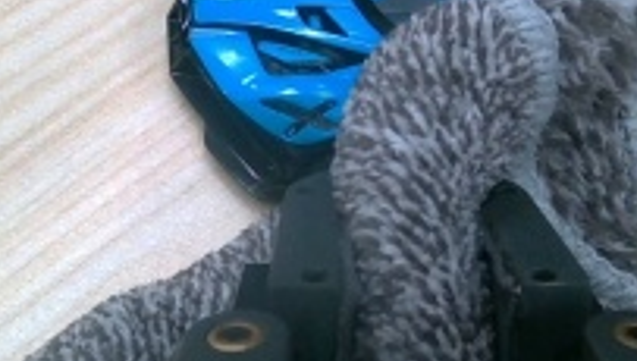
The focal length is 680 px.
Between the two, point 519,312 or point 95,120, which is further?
point 95,120

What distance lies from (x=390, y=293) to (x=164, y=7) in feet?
0.313

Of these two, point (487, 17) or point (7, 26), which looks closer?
point (487, 17)

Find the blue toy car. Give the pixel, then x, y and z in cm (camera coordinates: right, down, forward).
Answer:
[331, 10], at (0.2, -3.0, 12.1)

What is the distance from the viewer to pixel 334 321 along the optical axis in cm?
6.4

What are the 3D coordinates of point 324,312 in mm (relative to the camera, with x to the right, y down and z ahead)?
(1, 12, 64)

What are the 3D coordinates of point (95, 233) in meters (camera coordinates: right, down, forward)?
(-0.039, 0.009, 0.120)

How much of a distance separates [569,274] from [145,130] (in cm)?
8.8

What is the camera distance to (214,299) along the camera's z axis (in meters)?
0.089

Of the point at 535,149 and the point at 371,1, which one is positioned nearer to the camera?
the point at 535,149

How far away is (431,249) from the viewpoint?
7.1cm

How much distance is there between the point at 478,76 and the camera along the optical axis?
79 millimetres

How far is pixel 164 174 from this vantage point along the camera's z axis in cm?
12.7

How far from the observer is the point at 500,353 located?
0.067 m

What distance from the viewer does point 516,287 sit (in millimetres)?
64

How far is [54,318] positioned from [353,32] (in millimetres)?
70

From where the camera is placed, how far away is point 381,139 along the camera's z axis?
0.077 meters
